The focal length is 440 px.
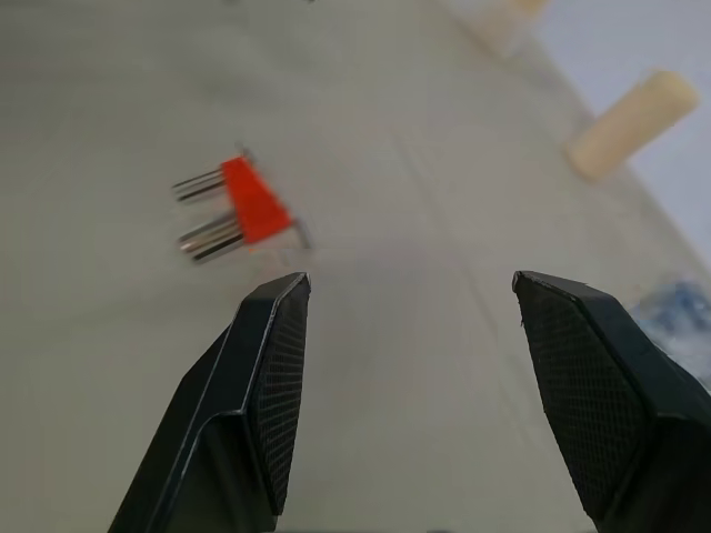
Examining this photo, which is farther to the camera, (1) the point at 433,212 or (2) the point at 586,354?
(1) the point at 433,212

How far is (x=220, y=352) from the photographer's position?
0.07 metres

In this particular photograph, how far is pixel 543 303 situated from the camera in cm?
8.8

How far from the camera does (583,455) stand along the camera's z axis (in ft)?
0.23

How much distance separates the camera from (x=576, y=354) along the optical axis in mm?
73

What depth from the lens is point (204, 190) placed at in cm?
25.3

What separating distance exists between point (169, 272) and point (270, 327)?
0.553ft

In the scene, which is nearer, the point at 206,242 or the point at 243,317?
the point at 243,317

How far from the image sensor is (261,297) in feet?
0.26

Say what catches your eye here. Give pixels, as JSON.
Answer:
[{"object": "holder", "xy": [253, 207]}]

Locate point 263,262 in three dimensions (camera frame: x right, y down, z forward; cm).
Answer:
(-5.0, 0.0, 24.6)

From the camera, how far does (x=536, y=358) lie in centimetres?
9.2

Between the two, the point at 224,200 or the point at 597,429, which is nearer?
the point at 597,429

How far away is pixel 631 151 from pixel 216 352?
1.816ft

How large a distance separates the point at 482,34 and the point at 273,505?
1.990ft

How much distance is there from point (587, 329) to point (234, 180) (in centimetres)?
22.3

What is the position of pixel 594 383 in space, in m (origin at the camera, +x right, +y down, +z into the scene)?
(0.038, 0.019, 0.068)

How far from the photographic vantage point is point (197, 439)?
0.181 ft
